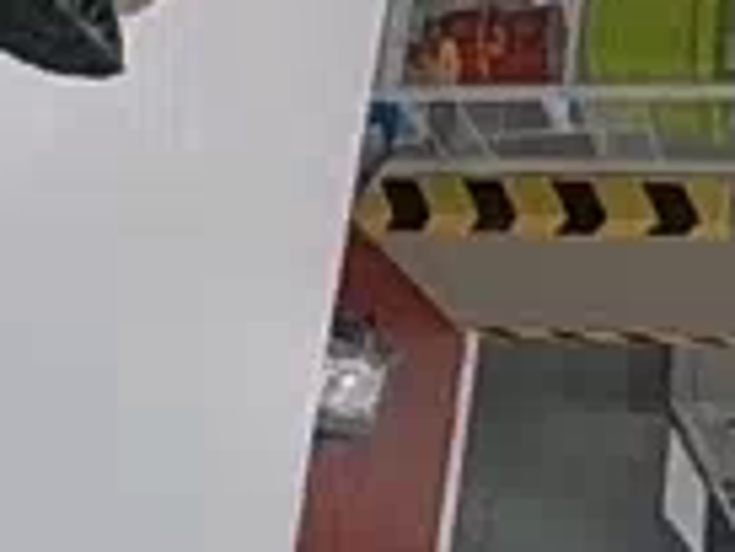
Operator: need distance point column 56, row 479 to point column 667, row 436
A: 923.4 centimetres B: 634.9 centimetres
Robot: B
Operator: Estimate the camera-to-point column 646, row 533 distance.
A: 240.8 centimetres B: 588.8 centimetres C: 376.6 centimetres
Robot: B
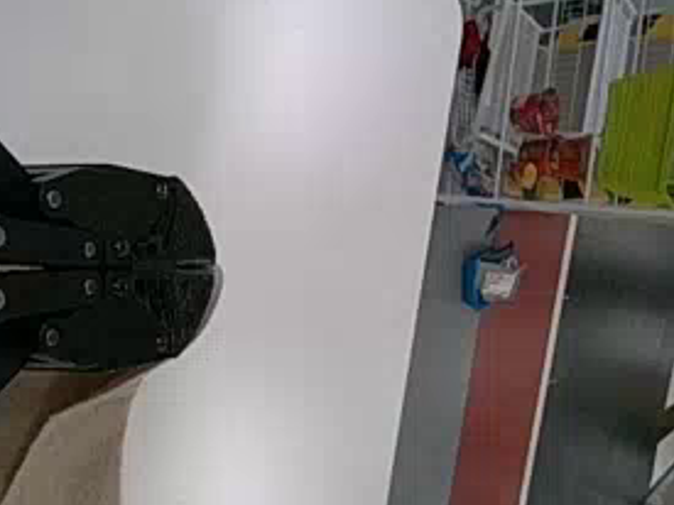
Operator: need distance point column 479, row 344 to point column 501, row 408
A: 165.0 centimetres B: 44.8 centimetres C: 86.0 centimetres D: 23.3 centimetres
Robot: B
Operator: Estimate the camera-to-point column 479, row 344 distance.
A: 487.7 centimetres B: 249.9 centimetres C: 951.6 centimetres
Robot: B
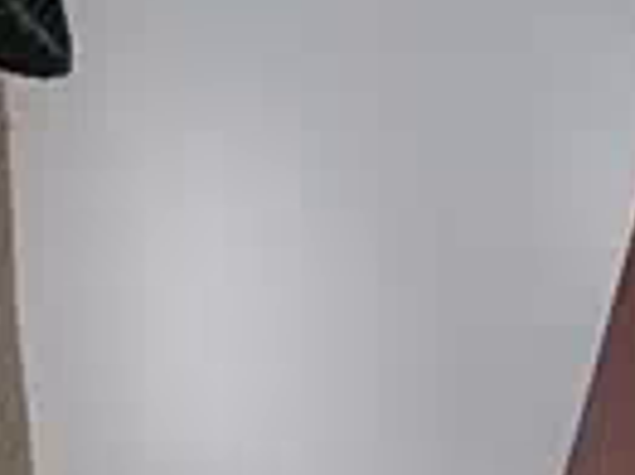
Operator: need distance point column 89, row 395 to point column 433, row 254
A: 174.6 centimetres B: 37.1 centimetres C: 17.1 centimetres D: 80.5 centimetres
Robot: C
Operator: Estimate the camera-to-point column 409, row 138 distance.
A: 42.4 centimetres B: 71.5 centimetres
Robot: A
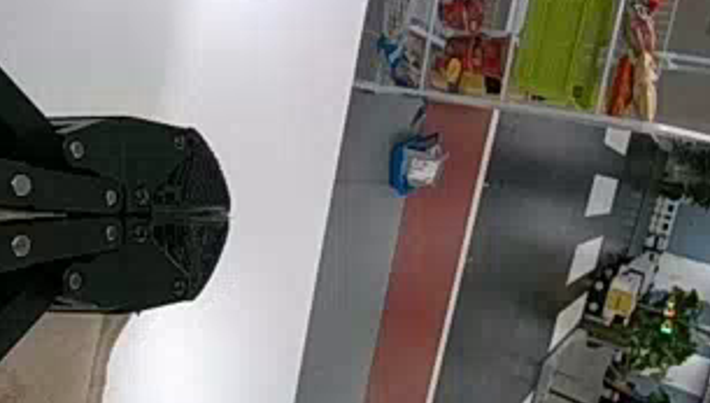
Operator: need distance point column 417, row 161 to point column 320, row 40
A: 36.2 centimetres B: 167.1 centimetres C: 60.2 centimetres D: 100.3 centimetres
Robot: B
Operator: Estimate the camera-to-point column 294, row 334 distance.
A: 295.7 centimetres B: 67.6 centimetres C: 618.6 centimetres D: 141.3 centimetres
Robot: B
